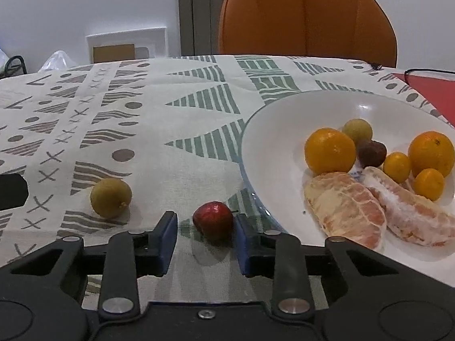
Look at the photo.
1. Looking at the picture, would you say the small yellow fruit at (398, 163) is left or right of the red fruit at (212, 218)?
Right
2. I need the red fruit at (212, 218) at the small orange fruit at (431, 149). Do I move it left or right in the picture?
Right
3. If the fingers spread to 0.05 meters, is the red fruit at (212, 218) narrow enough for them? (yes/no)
Yes
